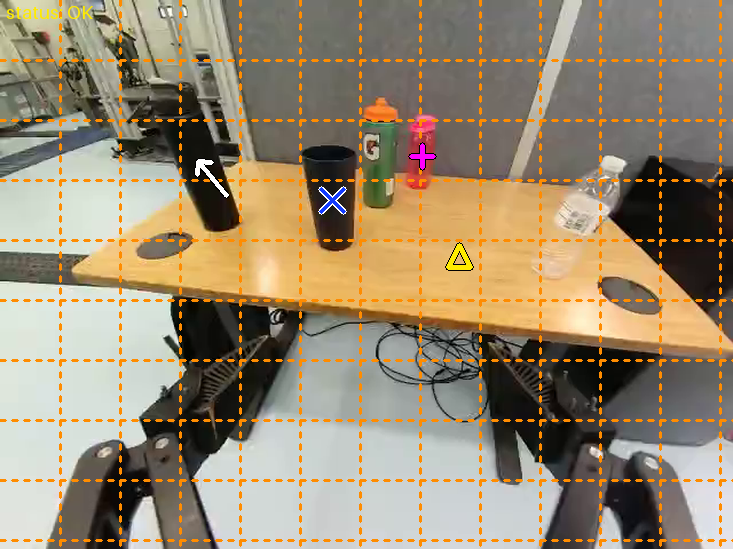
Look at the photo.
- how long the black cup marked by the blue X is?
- 184 mm
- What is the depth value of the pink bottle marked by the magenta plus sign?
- 711 mm
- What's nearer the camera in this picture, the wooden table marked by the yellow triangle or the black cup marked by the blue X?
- the black cup
